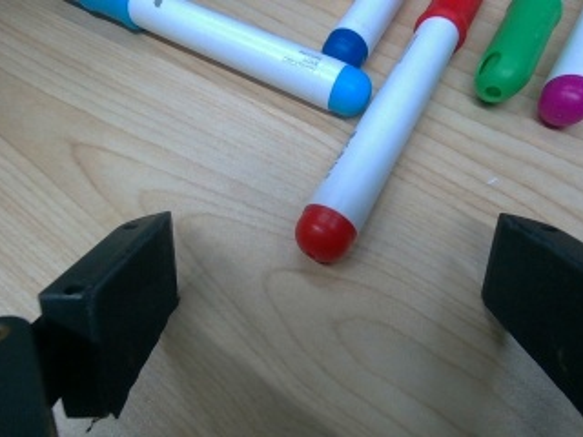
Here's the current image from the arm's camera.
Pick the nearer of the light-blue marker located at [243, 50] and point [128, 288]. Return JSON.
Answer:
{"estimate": "point [128, 288]"}
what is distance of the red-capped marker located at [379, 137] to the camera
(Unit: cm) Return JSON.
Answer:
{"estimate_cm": 10.9}
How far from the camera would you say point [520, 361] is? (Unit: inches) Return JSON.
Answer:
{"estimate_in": 3.7}
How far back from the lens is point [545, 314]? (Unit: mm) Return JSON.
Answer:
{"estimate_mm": 73}
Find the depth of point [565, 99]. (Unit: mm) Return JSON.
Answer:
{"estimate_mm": 118}
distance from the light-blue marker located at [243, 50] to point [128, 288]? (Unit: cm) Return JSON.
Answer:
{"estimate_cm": 9.0}
